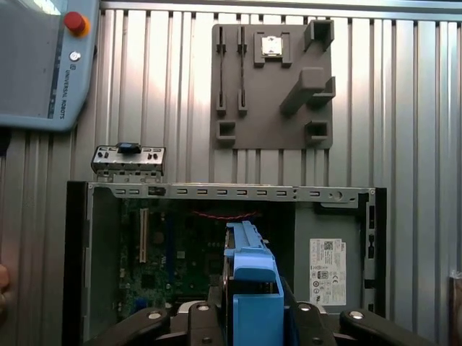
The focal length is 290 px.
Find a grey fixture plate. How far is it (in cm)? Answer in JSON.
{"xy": [271, 86], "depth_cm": 49.1}
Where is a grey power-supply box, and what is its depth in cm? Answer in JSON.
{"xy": [329, 271], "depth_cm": 33.2}
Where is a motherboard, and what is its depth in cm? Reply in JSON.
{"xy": [166, 252], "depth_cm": 46.5}
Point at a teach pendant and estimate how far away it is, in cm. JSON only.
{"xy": [43, 65], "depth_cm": 46.2}
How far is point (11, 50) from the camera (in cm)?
46.2
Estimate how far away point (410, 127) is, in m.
0.504
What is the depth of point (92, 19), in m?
0.463
